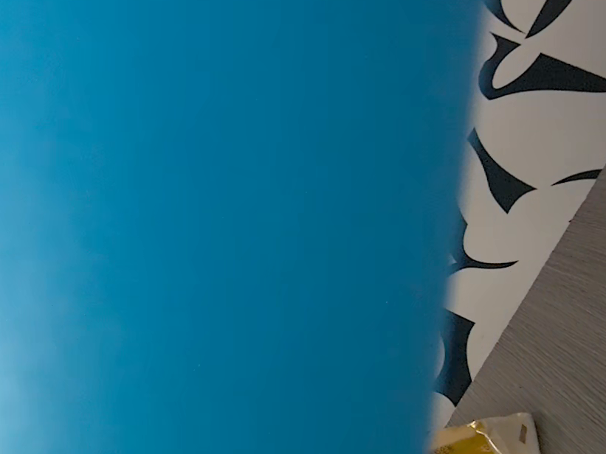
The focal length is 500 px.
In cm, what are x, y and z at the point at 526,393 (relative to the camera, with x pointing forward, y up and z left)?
(67.0, -17.6, -23.4)

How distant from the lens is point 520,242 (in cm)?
79.9

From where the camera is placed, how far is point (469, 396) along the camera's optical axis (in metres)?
0.753

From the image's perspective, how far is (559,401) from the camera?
24.63 inches

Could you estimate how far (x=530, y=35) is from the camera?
747 millimetres

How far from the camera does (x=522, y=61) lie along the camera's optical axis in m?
0.752

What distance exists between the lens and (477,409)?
72.8 centimetres

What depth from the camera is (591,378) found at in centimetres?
60.5

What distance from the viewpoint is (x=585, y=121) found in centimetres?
77.3

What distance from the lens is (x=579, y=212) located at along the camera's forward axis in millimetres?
730

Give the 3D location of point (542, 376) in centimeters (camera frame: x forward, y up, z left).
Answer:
(66.0, -15.5, -24.6)
